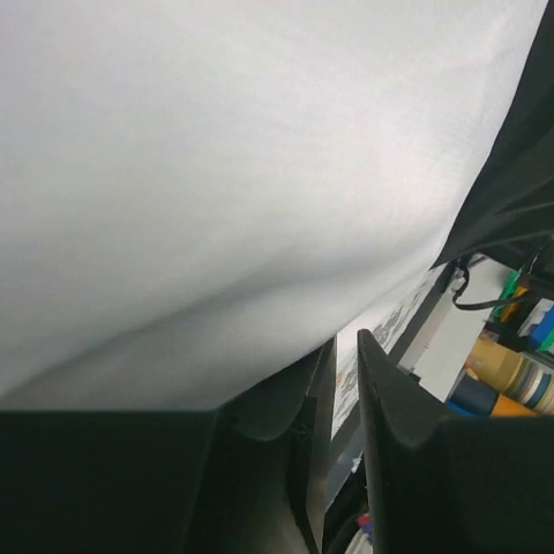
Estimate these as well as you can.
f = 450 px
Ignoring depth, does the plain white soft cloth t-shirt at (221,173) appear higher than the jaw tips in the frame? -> yes
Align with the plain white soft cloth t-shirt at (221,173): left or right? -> left
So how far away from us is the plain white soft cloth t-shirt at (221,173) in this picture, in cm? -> ~7 cm
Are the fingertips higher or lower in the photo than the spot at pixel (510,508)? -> higher
